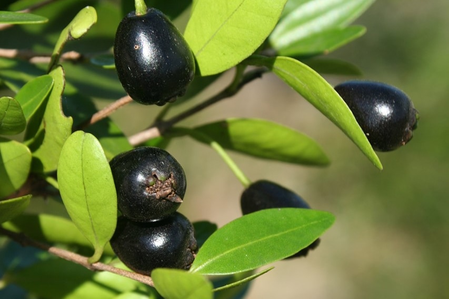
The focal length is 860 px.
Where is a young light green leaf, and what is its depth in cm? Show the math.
Position in the image: (259, 239)
Edges: (190, 269), (332, 215)
Span in the image = sqrt((332 - 190)^2 + (269 - 215)^2) = 152 px
Actual span ≈ 2.1 cm
Depth = focal length * actual span / span in the image = 860 * 2.1 / 152 = 11.9 cm
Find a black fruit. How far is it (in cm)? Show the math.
Position in the image: (152, 58)
Edges: (135, 11), (167, 101)
Span in the image = sqrt((167 - 135)^2 + (101 - 11)^2) = 96 px
Actual span ≈ 1.3 cm
Depth = focal length * actual span / span in the image = 860 * 1.3 / 96 = 11.6 cm
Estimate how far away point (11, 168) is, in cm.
12.6
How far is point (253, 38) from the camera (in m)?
0.117
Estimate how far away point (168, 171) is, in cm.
11.7
